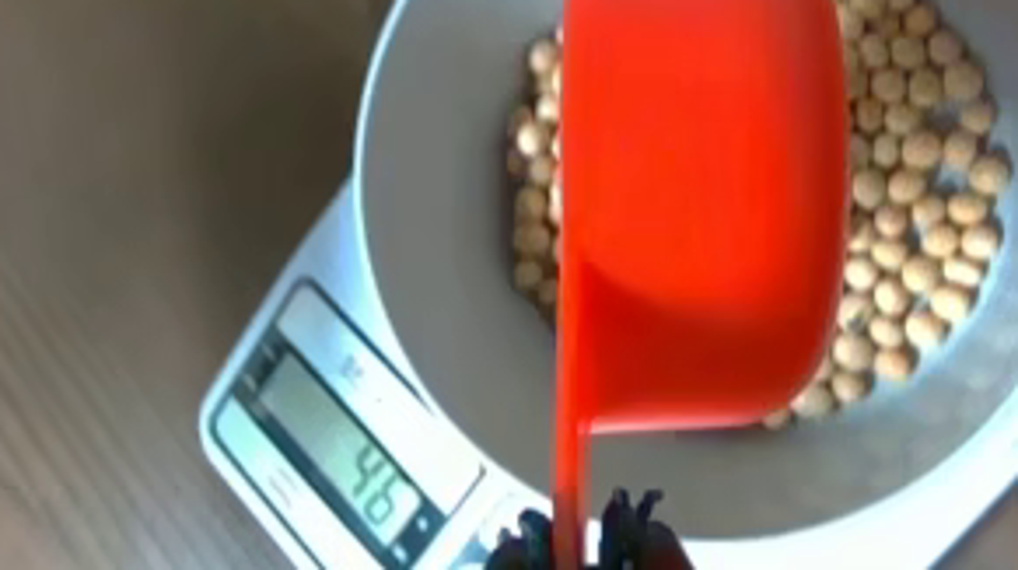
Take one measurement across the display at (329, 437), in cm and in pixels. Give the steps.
Real size ≈ 5.2 cm
Endpoints: (273, 369), (405, 528)
Size in pixels = √((405 − 273)² + (528 − 369)²) = 207 px
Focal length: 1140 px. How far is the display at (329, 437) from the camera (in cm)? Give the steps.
Distance = focal length × real size ÷ size in pixels = 1140 × 5.2 ÷ 207 = 28.6 cm
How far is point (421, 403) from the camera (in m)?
0.264
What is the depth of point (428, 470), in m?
0.264
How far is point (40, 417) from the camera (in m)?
0.341
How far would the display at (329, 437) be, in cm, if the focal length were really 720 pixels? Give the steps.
Distance = focal length × real size ÷ size in pixels = 720 × 5.2 ÷ 207 = 18.1 cm
